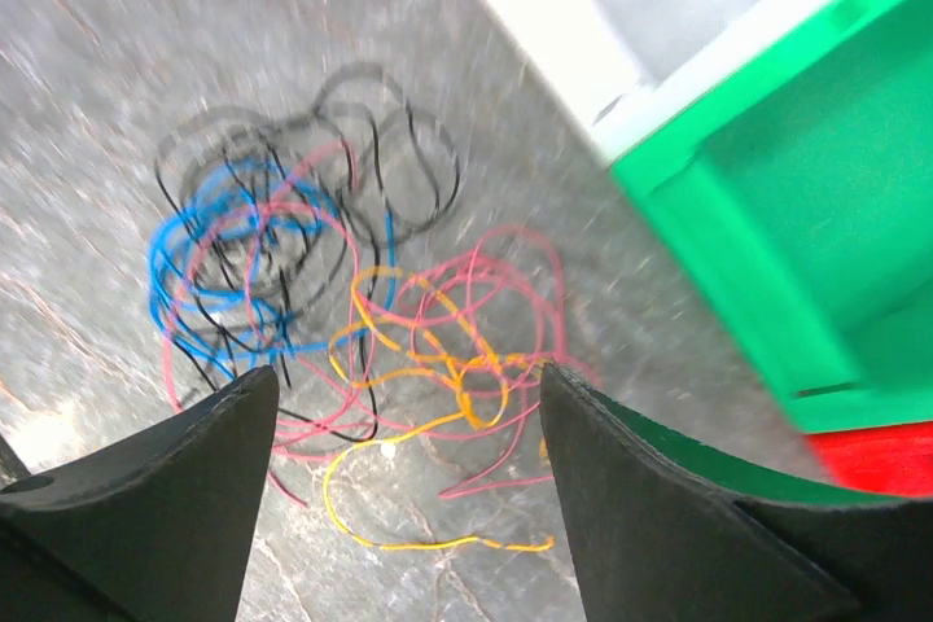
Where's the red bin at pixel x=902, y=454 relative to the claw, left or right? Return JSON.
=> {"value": "right"}
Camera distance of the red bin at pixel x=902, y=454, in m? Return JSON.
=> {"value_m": 0.179}
